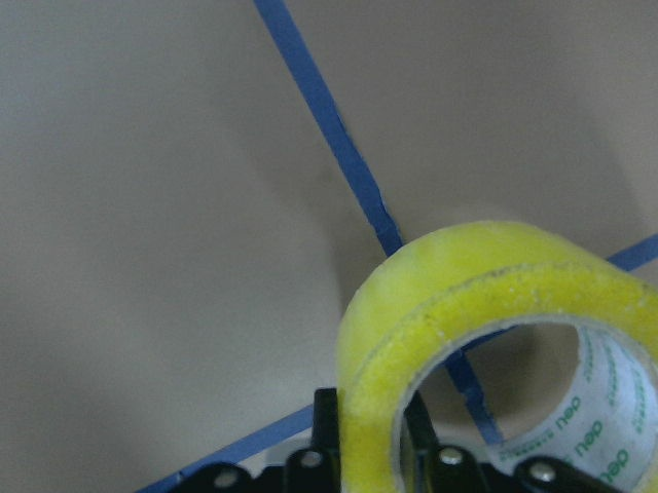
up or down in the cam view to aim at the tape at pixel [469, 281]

up

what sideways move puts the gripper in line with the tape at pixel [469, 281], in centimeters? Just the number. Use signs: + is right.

2.3

